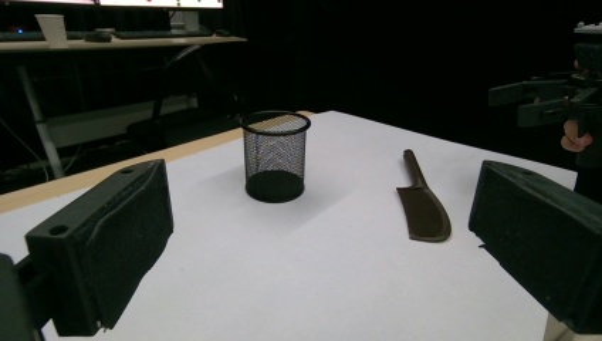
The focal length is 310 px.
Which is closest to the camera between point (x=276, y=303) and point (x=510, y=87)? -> Point (x=276, y=303)
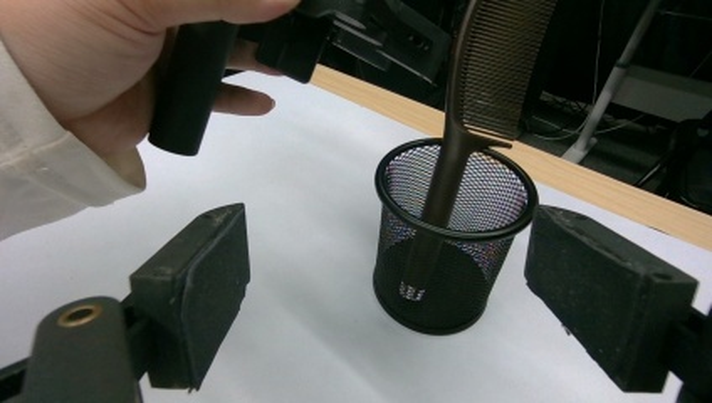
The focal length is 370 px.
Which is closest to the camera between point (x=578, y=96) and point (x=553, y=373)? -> Point (x=553, y=373)
